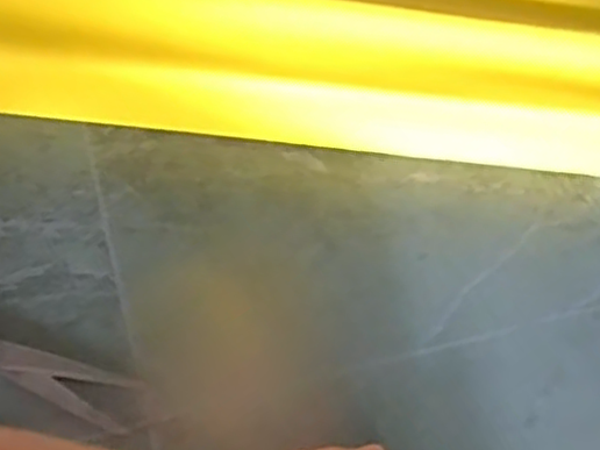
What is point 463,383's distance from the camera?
1.564ft

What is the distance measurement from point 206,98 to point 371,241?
0.473 ft

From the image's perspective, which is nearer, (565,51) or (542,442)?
(542,442)

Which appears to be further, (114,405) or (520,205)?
(520,205)

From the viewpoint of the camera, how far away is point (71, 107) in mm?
529

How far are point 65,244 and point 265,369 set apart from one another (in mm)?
148

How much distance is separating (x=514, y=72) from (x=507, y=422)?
0.730ft

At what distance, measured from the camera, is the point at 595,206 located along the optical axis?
55.3 centimetres

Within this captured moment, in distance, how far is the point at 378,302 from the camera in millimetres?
497

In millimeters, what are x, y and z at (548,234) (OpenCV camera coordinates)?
(162, 5, 538)

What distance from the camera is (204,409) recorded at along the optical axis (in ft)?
1.488

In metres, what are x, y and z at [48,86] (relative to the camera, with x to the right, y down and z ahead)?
(-0.170, -0.093, 0.523)

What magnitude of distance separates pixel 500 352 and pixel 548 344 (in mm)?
30

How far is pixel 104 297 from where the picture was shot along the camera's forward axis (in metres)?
0.478

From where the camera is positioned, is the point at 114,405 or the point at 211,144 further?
the point at 211,144

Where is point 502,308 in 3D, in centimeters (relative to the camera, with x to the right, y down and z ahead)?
(12.3, 5.1, 50.4)

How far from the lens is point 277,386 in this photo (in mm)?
466

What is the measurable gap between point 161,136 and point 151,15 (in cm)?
8.2

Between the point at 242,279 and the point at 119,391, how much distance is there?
0.099m

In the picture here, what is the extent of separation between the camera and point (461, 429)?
1.528ft

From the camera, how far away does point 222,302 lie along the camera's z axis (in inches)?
19.09
